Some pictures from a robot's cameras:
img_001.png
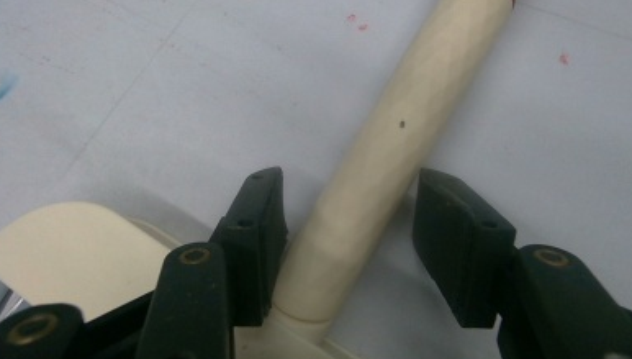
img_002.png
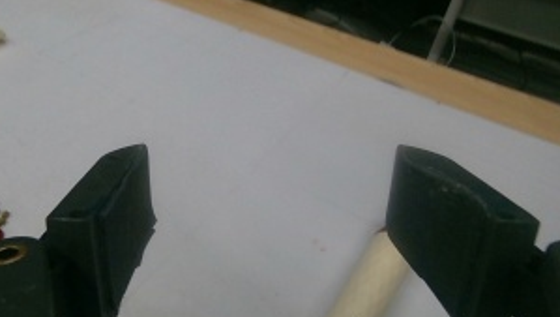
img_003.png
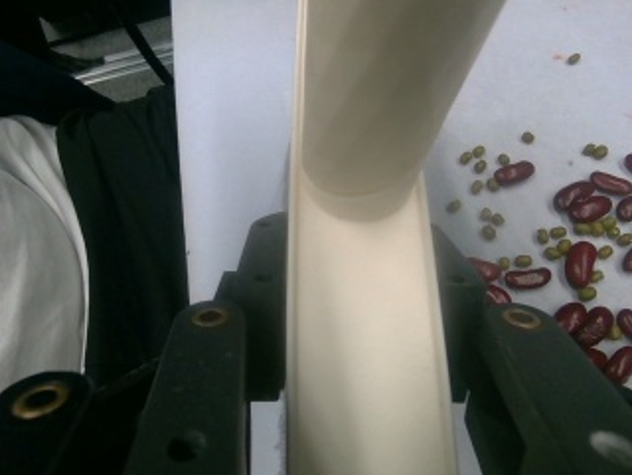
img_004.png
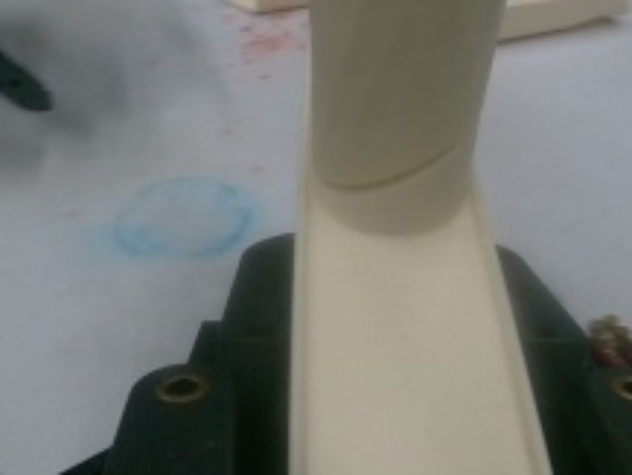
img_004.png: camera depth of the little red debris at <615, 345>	17 cm.
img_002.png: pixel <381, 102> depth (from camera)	34 cm.
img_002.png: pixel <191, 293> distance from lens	20 cm.
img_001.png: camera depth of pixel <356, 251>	10 cm.
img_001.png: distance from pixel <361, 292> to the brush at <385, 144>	4 cm.
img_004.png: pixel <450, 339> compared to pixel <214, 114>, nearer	Pixel <450, 339>.
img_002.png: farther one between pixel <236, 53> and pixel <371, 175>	Pixel <236, 53>.
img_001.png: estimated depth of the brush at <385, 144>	10 cm.
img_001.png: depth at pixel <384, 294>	11 cm.
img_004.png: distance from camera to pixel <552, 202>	22 cm.
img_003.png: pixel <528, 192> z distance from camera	17 cm.
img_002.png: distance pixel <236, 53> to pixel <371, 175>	18 cm.
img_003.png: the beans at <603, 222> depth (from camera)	16 cm.
